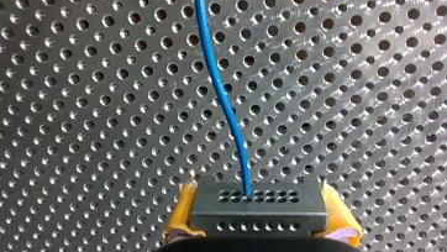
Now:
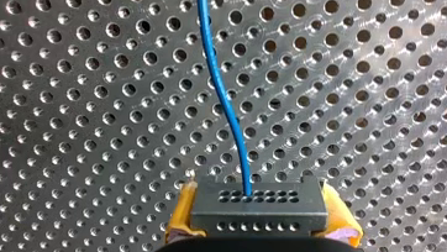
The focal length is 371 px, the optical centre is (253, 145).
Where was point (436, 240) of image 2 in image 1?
[446, 243]
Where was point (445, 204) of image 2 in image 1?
out of view
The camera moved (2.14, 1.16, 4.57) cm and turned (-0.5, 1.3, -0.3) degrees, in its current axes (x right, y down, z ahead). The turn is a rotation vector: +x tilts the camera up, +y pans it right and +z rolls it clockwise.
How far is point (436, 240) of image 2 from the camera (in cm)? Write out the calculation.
Same point in image 1: (446, 243)
Lens distortion: small
With the camera's turn undone = (446, 243) rotated by (0.5, -1.3, 0.3) degrees = (435, 239)
Shift in x = 435 - 436 = -1 px, too small to triangulate
Estimated depth ≈ 31.1 cm
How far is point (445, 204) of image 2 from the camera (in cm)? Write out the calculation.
Same point in image 1: out of view, so can't triangulate
Estimated depth ≈ 29.5 cm
